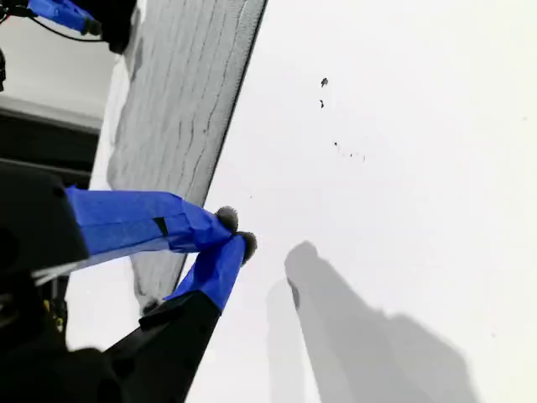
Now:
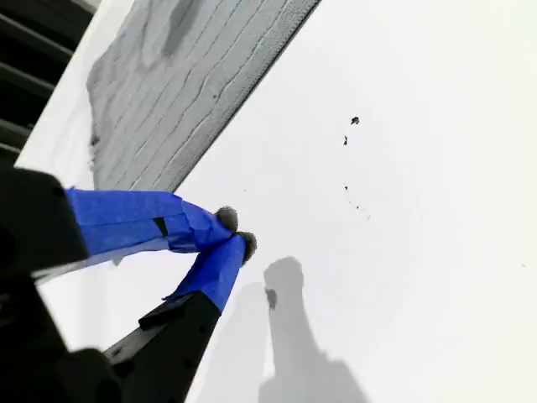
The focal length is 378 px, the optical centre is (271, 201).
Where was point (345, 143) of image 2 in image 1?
[322, 106]
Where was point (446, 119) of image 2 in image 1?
[402, 32]
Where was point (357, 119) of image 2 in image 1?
[325, 80]
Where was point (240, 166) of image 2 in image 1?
[241, 177]
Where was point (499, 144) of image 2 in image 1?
[458, 25]
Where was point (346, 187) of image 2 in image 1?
[335, 143]
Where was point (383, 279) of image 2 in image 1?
[398, 207]
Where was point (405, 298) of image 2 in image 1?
[425, 214]
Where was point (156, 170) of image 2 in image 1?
hidden
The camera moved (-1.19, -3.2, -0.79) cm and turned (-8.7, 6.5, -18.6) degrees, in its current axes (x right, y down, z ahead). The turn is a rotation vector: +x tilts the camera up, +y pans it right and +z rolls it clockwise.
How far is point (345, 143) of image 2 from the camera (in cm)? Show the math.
In image 1: (322, 106)
Lens distortion: small
Without the rotation = (322, 106) rotated by (8.7, -6.5, 18.6) degrees = (319, 60)
Parallax in y = 60 − 143 = -83 px
Pixels from centre = 60 − 201 = -141 px
Depth = (focal length × move down − pixels from centre × move ahead) ÷ parallax = (378 × (-3.2) − (-141) × (-0.79)) ÷ (-83) = (-1209.6 − 111.39) ÷ (-83) = -1320.99 ÷ (-83) = 15.9 cm
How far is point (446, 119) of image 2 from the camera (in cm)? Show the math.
In image 1: (402, 32)
Lens distortion: small
Without the rotation = (402, 32) rotated by (8.7, -6.5, 18.6) degrees = (421, 15)
Parallax in y = 15 − 119 = -104 px
Pixels from centre = 15 − 201 = -186 px
Depth = (focal length × move down − pixels from centre × move ahead) ÷ parallax = (378 × (-3.2) − (-186) × (-0.79)) ÷ (-104) = (-1209.6 − 146.94) ÷ (-104) = -1356.54 ÷ (-104) = 13.0 cm
